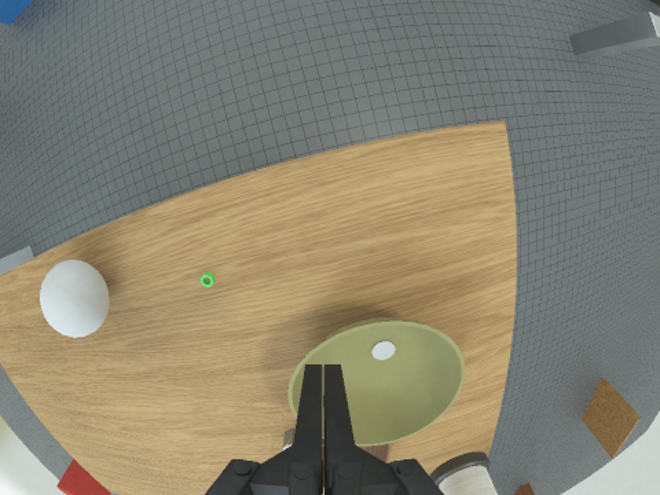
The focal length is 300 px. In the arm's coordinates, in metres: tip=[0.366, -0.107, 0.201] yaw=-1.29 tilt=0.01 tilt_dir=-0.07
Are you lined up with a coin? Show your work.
Coin: at (382, 349)
Spot straight below the gripper: (321, 270)
Offset right in the picture ~ 0.051 m
Offset up in the picture ~ -0.068 m
Picture right, in the arm's axes = (cos(yaw), sin(yaw)) = (cos(-1.29), sin(-1.29)) = (0.277, -0.961)
Picture up, in the arm's axes = (-sin(yaw), cos(yaw)) = (0.961, 0.277)
Move = offset right * picture right + offset up * picture up = 0.051 * (0.277, -0.961) + (-0.068) * (0.961, 0.277) = (-0.051, -0.068) m
Goal = tip + move = (0.366, -0.107) + (-0.051, -0.068) = (0.315, -0.175) m
Length of the move = sqrt((-0.051)**2 + (-0.068)**2) = 0.085 m
Lined up (within 0.02 m)? 0.085 >= 0.02, so no
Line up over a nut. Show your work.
Nut: at (205, 282)
Spot straight below the gripper: (321, 270)
Offset right in the picture ~ -0.089 m
Offset up in the picture ~ -0.011 m
Picture right, in the arm's axes = (cos(yaw), sin(yaw)) = (cos(-1.29), sin(-1.29)) = (0.277, -0.961)
Picture up, in the arm's axes = (-sin(yaw), cos(yaw)) = (0.961, 0.277)
Move = offset right * picture right + offset up * picture up = -0.089 * (0.277, -0.961) + (-0.011) * (0.961, 0.277) = (-0.035, 0.082) m
Goal = tip + move = (0.366, -0.107) + (-0.035, 0.082) = (0.331, -0.025) m
Length of the move = sqrt((-0.035)**2 + 0.082**2) = 0.089 m
Lined up already (within 0.02 m)? 0.089 >= 0.02, so no
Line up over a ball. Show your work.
Ball: at (74, 299)
Spot straight below the gripper: (321, 270)
Offset right in the picture ~ -0.185 m
Offset up in the picture ~ -0.008 m
Picture right, in the arm's axes = (cos(yaw), sin(yaw)) = (cos(-1.29), sin(-1.29)) = (0.277, -0.961)
Picture up, in the arm's axes = (-sin(yaw), cos(yaw)) = (0.961, 0.277)
Move = offset right * picture right + offset up * picture up = -0.185 * (0.277, -0.961) + (-0.008) * (0.961, 0.277) = (-0.059, 0.176) m
Goal = tip + move = (0.366, -0.107) + (-0.059, 0.176) = (0.307, 0.069) m
Length of the move = sqrt((-0.059)**2 + 0.176**2) = 0.186 m
Lined up already (within 0.02 m)? 0.186 >= 0.02, so no
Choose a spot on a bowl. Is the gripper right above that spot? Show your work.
Bowl: at (391, 382)
Spot straight below the gripper: (321, 270)
Offset right in the picture ~ 0.065 m
Offset up in the picture ~ -0.109 m
Picture right, in the arm's axes = (cos(yaw), sin(yaw)) = (cos(-1.29), sin(-1.29)) = (0.277, -0.961)
Picture up, in the arm's axes = (-sin(yaw), cos(yaw)) = (0.961, 0.277)
Move = offset right * picture right + offset up * picture up = 0.065 * (0.277, -0.961) + (-0.109) * (0.961, 0.277) = (-0.087, -0.093) m
Goal = tip + move = (0.366, -0.107) + (-0.087, -0.093) = (0.279, -0.200) m
Length of the move = sqrt((-0.087)**2 + (-0.093)**2) = 0.127 m
Lined up (within 0.02 m)? 0.127 >= 0.02, so no
